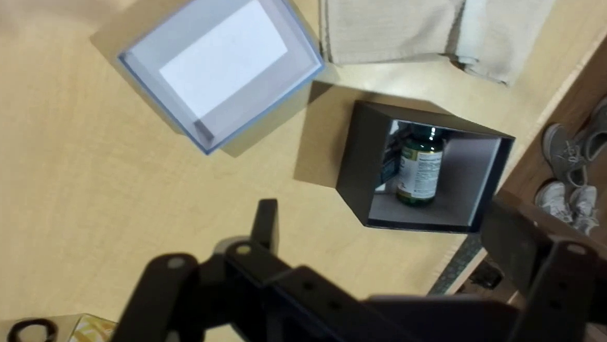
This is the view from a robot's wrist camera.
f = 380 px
Query: What's the 3D distance the green bottle located at (x=418, y=171) to the point at (x=286, y=159)?
Result: approx. 0.167 m
Query: Tell me which of the point at (x=537, y=172) and the point at (x=79, y=252) is more distant from the lens.
Result: the point at (x=537, y=172)
Query: Estimate depth: the point at (x=286, y=159).
Result: approx. 0.485 m
Query: How much distance lies between the point at (x=145, y=154) and the point at (x=79, y=252), point to point?
Result: approx. 0.148 m
Query: distance from camera to the green bottle located at (x=418, y=171)?
Result: approx. 0.475 m
Query: Is the point at (x=167, y=108) in front of the point at (x=139, y=264), as seen from the camera? Yes or no?
Result: yes
Query: what is distance of the point at (x=166, y=70) to the camera
Result: approx. 0.416 m
Query: Estimate depth: the point at (x=145, y=154).
Result: approx. 0.445 m
